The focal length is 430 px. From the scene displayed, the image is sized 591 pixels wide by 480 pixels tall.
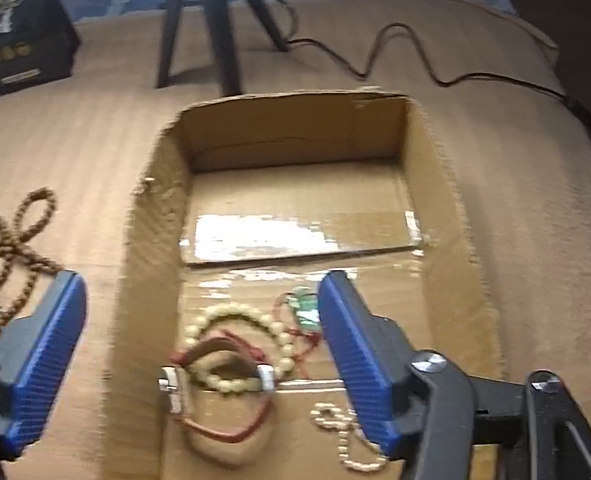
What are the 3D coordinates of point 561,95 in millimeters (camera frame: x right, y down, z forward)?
(271, -124, 352)

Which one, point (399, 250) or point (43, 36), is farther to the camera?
point (43, 36)

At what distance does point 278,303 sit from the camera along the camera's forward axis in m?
0.259

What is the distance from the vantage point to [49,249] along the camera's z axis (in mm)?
286

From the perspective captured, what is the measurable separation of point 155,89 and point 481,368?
1.157 ft

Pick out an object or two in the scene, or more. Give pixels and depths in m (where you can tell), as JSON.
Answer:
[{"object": "cream bead bracelet", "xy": [246, 329]}, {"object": "green charm", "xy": [305, 306], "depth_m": 0.258}, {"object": "tripod", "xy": [217, 14], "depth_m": 0.274}, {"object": "small pearl string", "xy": [352, 442]}, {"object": "open cardboard box", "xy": [141, 260], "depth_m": 0.225}, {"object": "red cord bracelet", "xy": [217, 401]}]

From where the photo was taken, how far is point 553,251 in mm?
274

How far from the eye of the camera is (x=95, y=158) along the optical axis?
13.05 inches

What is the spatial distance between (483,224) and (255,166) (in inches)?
6.76

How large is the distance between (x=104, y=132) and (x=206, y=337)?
0.216m

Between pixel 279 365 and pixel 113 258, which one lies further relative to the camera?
pixel 113 258

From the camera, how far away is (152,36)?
41.4cm

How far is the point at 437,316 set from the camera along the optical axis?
243 mm

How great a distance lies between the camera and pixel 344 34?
399mm

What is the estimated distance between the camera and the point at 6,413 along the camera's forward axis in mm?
62

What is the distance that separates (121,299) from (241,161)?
0.145 meters

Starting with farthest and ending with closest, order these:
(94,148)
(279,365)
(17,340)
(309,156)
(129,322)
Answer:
1. (94,148)
2. (309,156)
3. (279,365)
4. (129,322)
5. (17,340)

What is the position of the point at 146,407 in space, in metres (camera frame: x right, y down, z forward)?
(-0.072, 0.090, 0.204)
